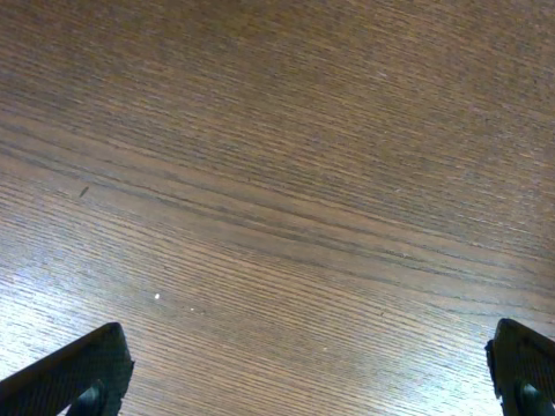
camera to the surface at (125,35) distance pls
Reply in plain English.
Looks like 0.169 m.
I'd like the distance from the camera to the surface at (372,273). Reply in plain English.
The camera is 0.173 m from the surface at (372,273).
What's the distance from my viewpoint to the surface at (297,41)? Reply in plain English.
Approximately 0.161 m.
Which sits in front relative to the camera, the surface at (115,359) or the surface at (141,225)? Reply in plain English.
That's the surface at (115,359).
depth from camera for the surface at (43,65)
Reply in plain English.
It's 0.176 m away.
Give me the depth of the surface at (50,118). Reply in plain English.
About 0.179 m.
